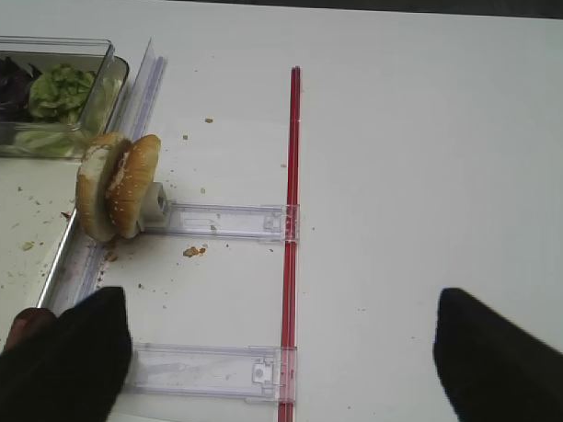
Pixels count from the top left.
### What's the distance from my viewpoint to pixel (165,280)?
37.4 cm

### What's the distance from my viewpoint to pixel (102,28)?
58.1 cm

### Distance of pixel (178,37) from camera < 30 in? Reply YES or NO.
YES

